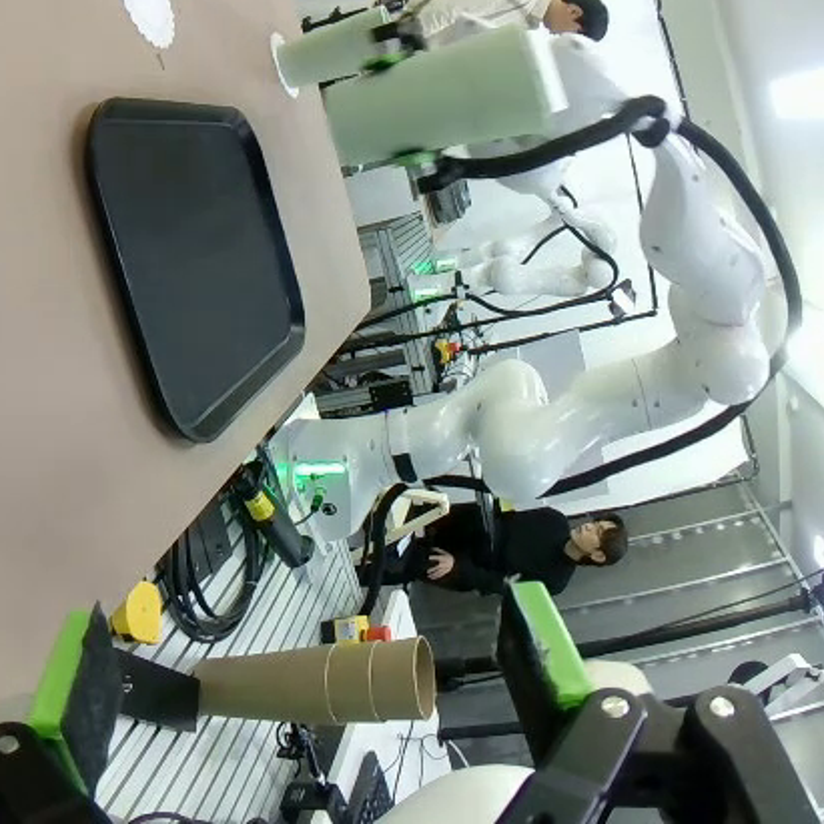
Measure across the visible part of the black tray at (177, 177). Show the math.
True size ≈ 26.7 cm
Opposite edges: (154, 101), (245, 404)
Size in pixels = √((245 - 154)² + (404 - 101)²) = 316 px
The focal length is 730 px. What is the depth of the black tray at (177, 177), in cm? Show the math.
Depth = focal length × true size / size in pixels = 730 × 26.7 / 316 = 61.7 cm
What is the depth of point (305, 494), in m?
0.972
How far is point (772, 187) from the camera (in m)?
3.156
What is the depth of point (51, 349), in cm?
39.5
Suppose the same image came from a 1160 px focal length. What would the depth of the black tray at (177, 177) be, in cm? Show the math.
Depth = focal length × true size / size in pixels = 1160 × 26.7 / 316 = 98.0 cm
